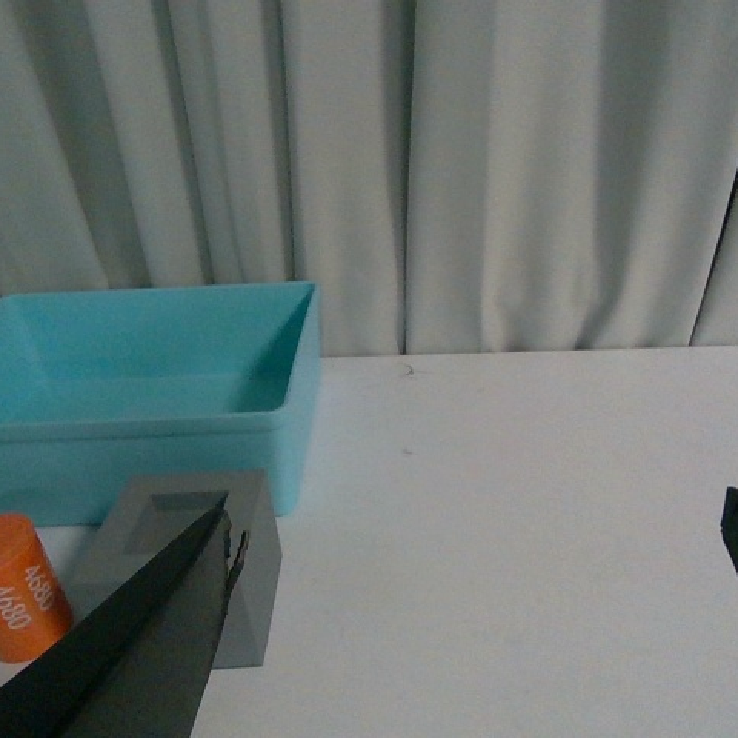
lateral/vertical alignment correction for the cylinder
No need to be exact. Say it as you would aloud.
twenty-three centimetres to the left and twenty centimetres down
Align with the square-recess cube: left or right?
left
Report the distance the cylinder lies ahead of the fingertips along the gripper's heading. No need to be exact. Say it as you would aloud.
sixteen centimetres
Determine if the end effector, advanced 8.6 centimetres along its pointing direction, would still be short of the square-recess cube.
yes
